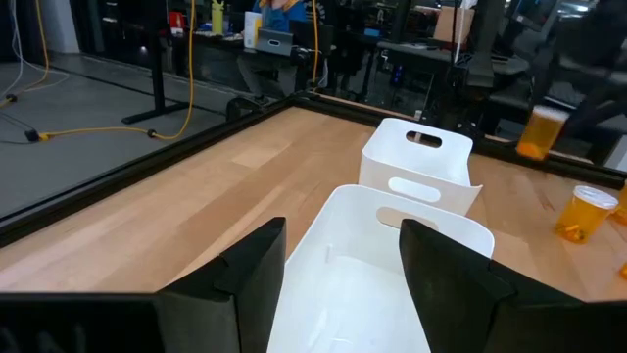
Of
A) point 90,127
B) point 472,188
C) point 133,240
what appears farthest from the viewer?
point 90,127

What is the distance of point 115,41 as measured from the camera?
4.094m

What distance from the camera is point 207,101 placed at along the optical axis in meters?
3.452

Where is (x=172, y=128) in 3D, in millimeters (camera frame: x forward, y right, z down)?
(2776, -1261, -443)

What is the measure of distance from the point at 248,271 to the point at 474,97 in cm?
67.1

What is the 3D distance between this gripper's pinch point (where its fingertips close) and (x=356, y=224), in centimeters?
20.4

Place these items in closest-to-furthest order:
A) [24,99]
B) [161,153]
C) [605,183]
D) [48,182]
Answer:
[161,153] → [605,183] → [48,182] → [24,99]

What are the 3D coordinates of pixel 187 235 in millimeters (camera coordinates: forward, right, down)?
(325, -133, 58)

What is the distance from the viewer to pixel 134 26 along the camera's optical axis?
2460mm

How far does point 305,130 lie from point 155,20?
2.349 meters

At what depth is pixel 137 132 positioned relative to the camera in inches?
104.20

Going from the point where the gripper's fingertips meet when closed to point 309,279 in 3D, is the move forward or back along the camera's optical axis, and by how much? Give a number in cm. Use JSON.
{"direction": "forward", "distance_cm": 16.9}

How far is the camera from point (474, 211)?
1.513ft

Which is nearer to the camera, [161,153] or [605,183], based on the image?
[161,153]

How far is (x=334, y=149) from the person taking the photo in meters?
0.590

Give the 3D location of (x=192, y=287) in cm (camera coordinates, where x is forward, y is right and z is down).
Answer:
(6.1, -2.4, 2.1)

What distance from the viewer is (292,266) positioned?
226 mm

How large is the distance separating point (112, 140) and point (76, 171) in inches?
20.12

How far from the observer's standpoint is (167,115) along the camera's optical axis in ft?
9.993

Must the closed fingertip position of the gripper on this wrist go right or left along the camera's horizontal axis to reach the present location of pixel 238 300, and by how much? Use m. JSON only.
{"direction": "left", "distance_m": 0.026}

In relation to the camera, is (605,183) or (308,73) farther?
(308,73)

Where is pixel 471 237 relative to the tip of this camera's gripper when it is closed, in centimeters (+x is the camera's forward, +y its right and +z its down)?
(16.2, 12.3, 3.1)

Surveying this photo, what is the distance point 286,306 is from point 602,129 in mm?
1123

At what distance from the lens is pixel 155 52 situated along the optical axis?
2.616 metres

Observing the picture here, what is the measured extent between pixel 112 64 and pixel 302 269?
519.8 cm

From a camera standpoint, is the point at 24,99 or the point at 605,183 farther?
the point at 24,99

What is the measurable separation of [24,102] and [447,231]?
12.694 ft
